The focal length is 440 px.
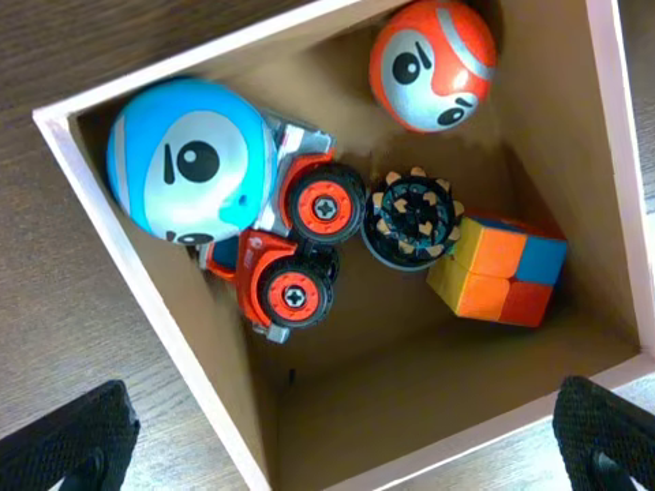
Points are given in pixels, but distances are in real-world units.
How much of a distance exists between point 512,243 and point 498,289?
1.01 inches

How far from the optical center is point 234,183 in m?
0.149

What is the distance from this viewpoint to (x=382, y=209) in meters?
0.231

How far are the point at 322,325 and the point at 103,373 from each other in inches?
5.35

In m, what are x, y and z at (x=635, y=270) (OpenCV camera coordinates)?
(0.130, 0.011, 0.180)

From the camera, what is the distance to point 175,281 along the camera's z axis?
185 mm

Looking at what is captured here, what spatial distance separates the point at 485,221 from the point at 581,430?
157mm

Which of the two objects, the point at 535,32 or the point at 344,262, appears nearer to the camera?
the point at 535,32

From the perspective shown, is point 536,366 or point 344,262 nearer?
point 536,366

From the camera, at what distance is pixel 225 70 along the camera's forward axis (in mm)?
192

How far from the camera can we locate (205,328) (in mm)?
198

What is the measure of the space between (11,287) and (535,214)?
0.298m

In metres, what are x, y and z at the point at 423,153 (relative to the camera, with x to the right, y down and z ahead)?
(0.056, -0.053, 0.254)

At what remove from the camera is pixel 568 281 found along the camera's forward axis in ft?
0.781

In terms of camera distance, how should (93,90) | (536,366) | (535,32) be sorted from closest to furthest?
(93,90) → (535,32) → (536,366)

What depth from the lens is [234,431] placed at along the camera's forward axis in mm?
182

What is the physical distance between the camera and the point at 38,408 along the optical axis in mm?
276
